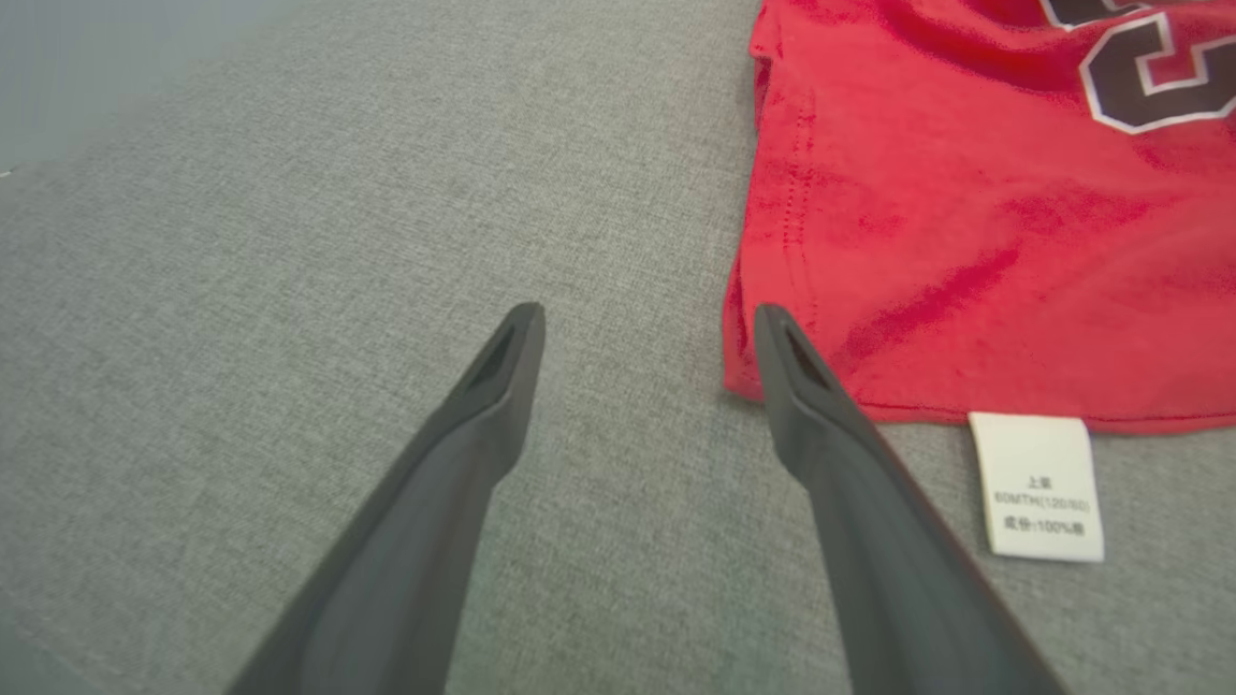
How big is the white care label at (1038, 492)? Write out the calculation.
True span: about 3.1 cm
Endpoints: (1027, 416), (1048, 559)
Span in pixels = sqrt((1048 - 1027)^2 + (559 - 416)^2) = 145 px
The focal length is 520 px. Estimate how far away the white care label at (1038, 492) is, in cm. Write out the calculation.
Depth = focal length * true span / span in pixels = 520 * 3.1 / 145 = 11.1 cm
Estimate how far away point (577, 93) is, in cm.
20.3
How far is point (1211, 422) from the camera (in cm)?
12.3
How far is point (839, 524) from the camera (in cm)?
6.9
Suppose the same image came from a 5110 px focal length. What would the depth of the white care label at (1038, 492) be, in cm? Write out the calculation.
Depth = focal length * true span / span in pixels = 5110 * 3.1 / 145 = 109.2 cm
